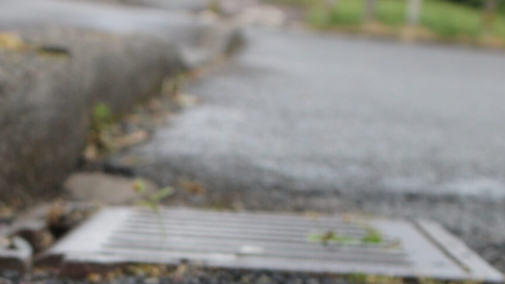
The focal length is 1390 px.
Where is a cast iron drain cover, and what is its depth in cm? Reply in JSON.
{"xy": [267, 243], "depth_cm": 132.3}
